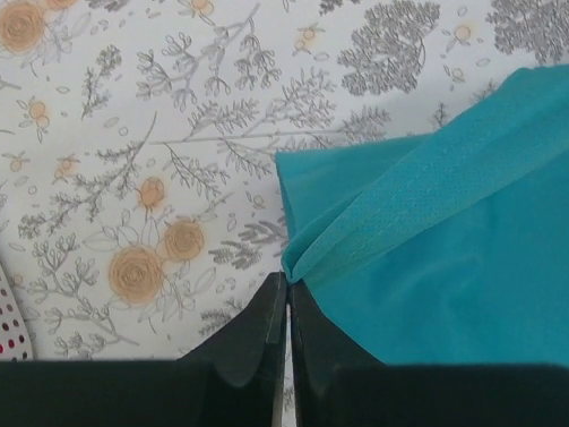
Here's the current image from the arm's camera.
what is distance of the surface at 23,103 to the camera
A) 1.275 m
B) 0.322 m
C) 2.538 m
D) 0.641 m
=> B
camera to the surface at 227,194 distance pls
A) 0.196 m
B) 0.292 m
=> B
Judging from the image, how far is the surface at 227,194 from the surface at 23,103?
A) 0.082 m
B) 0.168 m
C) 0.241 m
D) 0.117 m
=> B
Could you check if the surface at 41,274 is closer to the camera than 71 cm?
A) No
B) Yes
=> B
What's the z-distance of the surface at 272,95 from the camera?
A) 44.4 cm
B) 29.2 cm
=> B
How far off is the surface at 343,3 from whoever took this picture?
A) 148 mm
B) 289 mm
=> B
